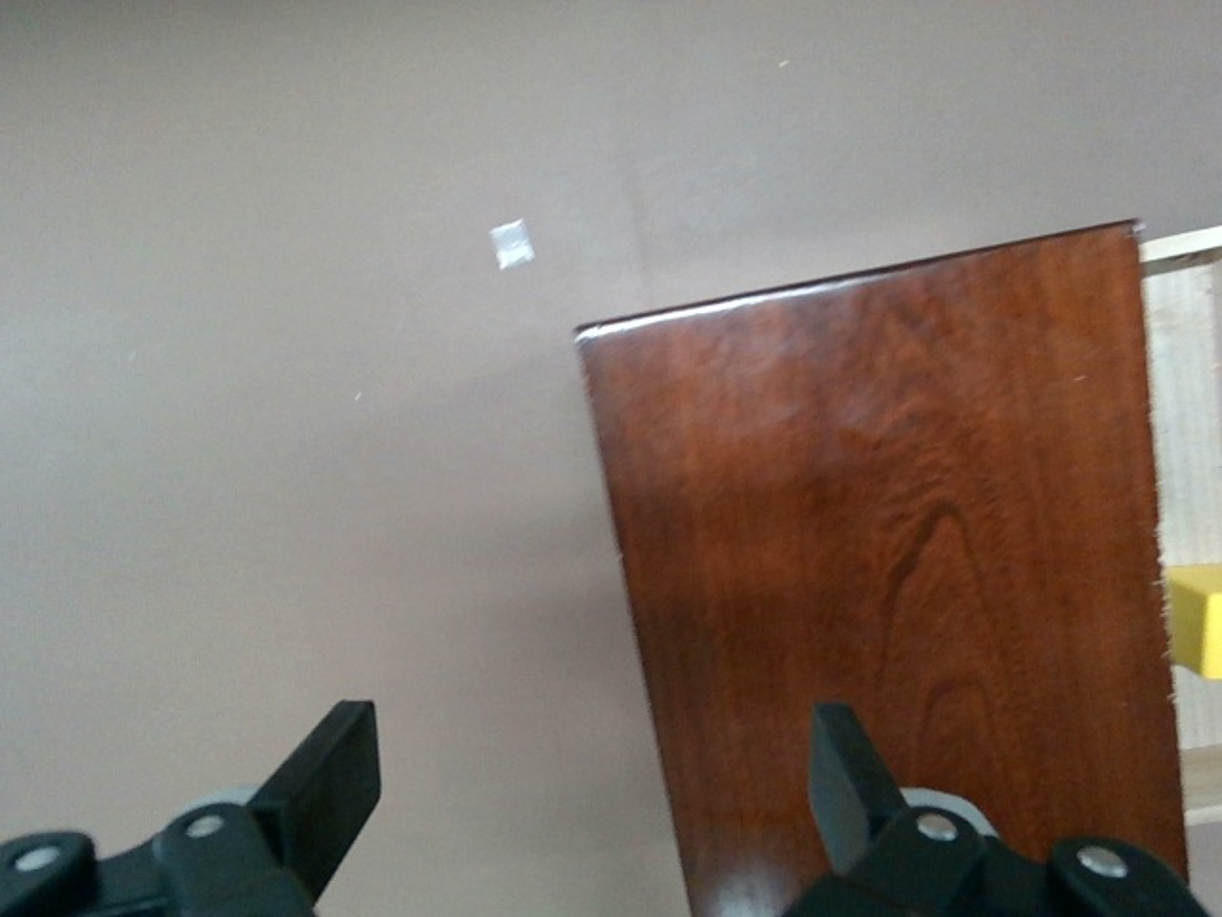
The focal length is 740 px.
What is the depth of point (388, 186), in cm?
54.5
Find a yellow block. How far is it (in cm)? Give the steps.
Position in the image: (1194, 623)
Edge pixels: (1194, 566), (1194, 671)
Apparent span = 671 - 566 = 105 px
Actual span ~ 6.1 cm
Depth = focal length * actual span / apparent span = 740 * 6.1 / 105 = 43.0 cm
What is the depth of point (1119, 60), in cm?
50.0
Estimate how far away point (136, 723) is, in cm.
63.1
